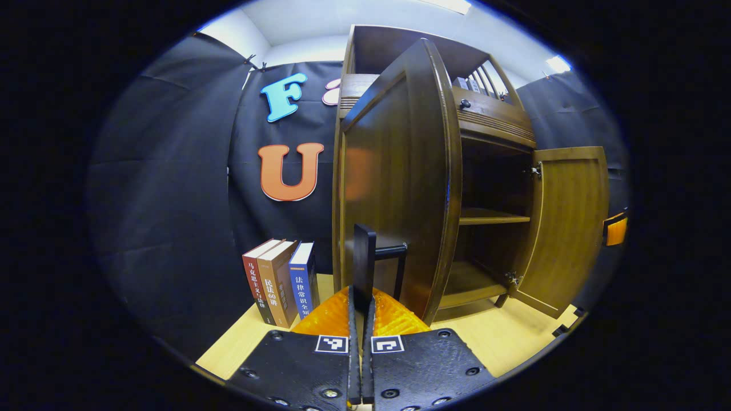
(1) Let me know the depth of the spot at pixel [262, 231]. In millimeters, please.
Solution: 767 millimeters.
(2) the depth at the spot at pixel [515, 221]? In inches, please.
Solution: 13.7 inches.
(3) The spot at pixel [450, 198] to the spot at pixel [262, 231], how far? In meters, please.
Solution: 0.856 meters.
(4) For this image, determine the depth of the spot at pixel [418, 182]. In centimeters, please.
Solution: 13.1 centimeters.
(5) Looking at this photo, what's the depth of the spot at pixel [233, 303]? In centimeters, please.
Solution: 59.4 centimeters.
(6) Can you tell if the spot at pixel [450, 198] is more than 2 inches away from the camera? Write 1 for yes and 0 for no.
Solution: 1
